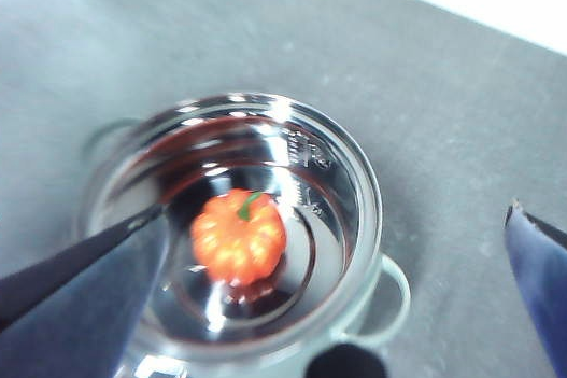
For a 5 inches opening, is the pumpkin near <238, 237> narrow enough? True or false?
true
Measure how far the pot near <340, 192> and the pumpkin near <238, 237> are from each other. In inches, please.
Best guess: 3.9 inches.
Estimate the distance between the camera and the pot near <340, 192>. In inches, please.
It's about 17.3 inches away.
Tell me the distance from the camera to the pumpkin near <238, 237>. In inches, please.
Roughly 15.7 inches from the viewpoint.
